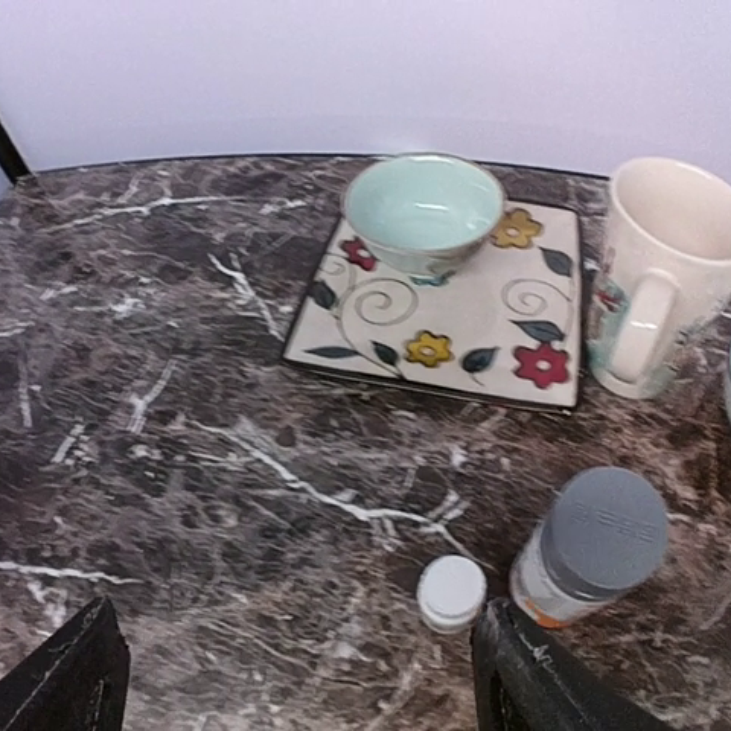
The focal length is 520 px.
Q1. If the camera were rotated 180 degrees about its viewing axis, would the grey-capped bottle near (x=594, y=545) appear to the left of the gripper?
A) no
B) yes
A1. B) yes

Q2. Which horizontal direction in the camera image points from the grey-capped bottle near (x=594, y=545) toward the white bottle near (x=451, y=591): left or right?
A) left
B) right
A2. A) left

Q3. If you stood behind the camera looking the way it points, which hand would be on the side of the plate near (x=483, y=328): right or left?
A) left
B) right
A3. B) right

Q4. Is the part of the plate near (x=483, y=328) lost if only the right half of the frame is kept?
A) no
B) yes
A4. A) no

